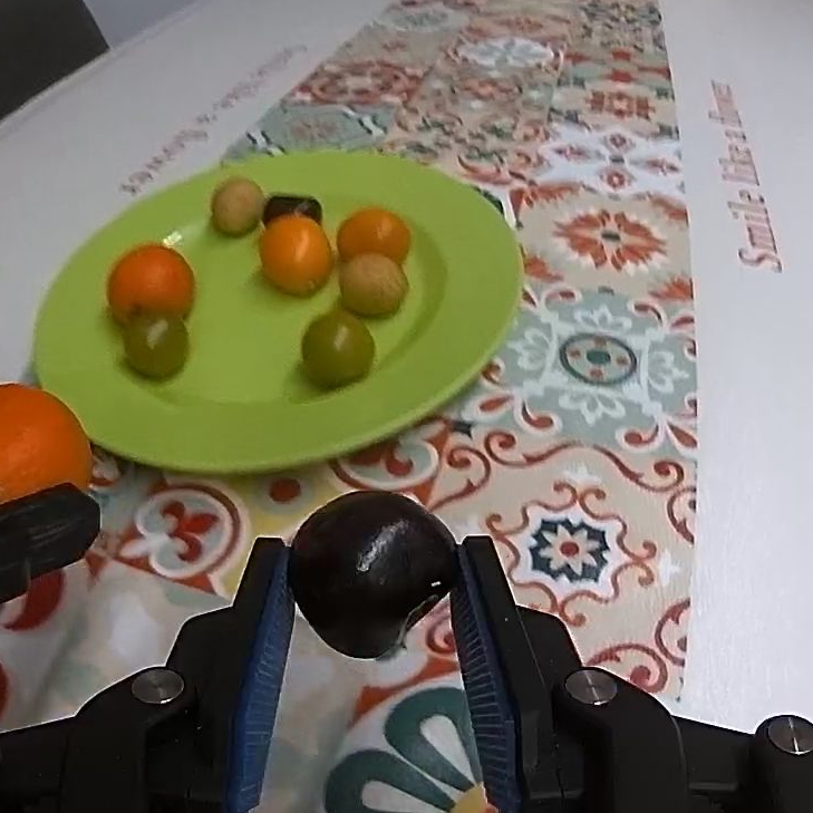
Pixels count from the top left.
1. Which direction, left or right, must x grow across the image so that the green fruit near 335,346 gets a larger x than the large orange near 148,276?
right
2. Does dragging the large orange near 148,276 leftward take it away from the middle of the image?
yes
